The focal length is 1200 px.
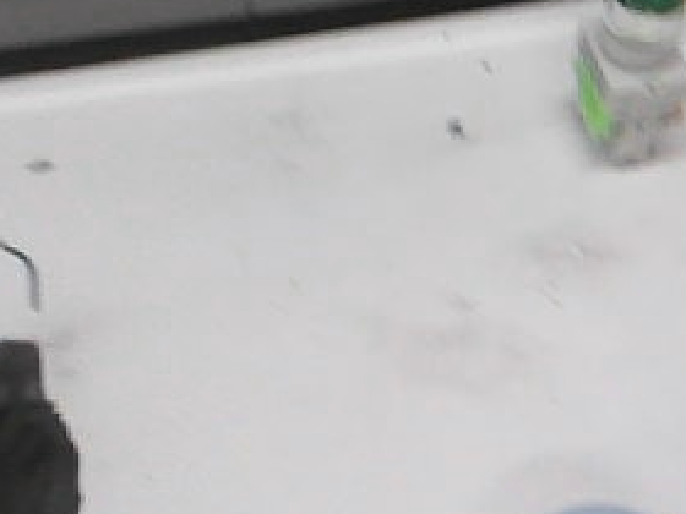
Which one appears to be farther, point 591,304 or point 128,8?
point 128,8

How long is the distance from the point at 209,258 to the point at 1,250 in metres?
0.07

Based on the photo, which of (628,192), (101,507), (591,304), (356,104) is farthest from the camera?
(356,104)

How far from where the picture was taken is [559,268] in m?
0.40

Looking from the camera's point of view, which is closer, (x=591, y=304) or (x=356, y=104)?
(x=591, y=304)

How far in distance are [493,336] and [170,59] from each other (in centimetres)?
16.8

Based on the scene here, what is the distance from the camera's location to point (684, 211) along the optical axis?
0.41 meters

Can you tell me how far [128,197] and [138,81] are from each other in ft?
0.18

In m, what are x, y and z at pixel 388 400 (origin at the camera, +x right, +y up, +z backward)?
(0.014, -0.044, -0.374)

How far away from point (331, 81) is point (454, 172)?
0.206 ft

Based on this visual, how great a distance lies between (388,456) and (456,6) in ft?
0.66

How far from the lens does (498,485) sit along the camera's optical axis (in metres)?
0.36

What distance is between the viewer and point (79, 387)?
14.96 inches

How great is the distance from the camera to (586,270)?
40.0 centimetres

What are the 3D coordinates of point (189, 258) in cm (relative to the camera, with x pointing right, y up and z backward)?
(-5.0, 0.0, -40.7)

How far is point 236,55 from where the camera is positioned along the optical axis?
1.511 ft

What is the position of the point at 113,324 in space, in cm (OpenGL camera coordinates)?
(-7.1, -2.1, -39.3)

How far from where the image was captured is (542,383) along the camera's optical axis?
37.6cm

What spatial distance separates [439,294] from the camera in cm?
39.6

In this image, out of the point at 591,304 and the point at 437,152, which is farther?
the point at 437,152

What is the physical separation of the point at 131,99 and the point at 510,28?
14.8 cm

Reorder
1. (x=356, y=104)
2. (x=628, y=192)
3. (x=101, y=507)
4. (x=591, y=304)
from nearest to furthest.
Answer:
(x=101, y=507)
(x=591, y=304)
(x=628, y=192)
(x=356, y=104)

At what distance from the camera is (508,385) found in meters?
0.38
